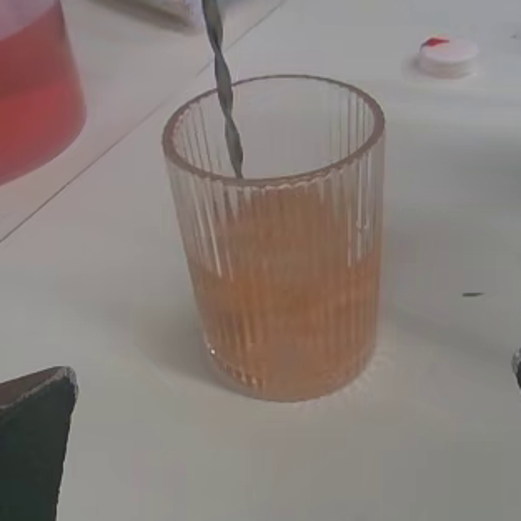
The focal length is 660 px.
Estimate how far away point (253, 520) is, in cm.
20.4
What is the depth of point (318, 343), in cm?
22.7
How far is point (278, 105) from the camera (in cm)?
22.9
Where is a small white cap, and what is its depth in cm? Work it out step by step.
Pixel: (448, 55)
Endpoints: (417, 53), (471, 62)
Apparent size = √((471 − 417)² + (62 − 53)²) = 55 px
Real size ≈ 3.3 cm
Depth = focal length × real size ÷ apparent size = 660 × 3.3 ÷ 55 = 39.6 cm
